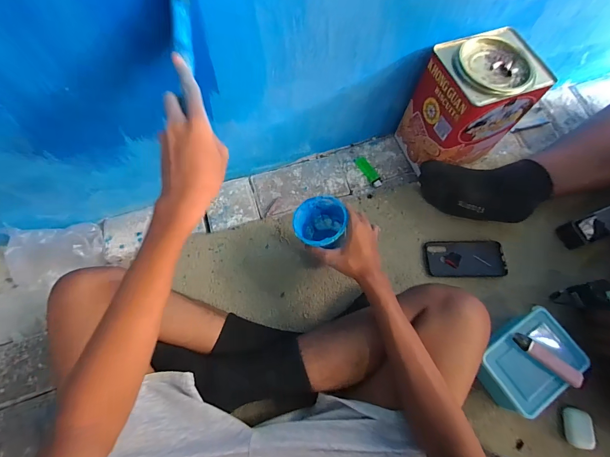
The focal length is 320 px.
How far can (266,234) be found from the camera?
2.209 ft

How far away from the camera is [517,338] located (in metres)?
0.535

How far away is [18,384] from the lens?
23.33 inches

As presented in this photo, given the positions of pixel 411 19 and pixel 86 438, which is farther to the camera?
pixel 411 19

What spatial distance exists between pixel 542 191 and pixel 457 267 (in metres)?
0.238

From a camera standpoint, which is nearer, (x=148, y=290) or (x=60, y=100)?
(x=148, y=290)

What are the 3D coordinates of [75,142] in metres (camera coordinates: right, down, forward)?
(-0.373, -0.141, 0.521)

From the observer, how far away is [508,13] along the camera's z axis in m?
0.563

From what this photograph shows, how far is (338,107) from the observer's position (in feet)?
2.117

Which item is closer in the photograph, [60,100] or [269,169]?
[60,100]

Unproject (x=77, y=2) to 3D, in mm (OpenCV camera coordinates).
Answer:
(-251, -250, 351)

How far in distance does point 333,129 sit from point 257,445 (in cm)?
59.7

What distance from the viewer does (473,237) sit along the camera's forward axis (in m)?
0.667

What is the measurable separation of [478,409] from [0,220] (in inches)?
38.55

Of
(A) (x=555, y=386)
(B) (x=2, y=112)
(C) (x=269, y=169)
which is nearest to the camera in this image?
(B) (x=2, y=112)

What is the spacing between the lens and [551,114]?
81.5cm

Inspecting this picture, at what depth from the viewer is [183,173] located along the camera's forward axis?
34.0 centimetres

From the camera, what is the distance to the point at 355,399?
1.525ft

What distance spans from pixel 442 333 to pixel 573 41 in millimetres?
747

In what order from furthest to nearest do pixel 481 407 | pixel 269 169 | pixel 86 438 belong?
1. pixel 269 169
2. pixel 481 407
3. pixel 86 438

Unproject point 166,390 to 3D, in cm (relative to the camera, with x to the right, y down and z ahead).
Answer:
(-20.3, 23.9, 47.3)

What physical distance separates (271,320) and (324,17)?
20.46 inches

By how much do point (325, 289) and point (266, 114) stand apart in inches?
14.16
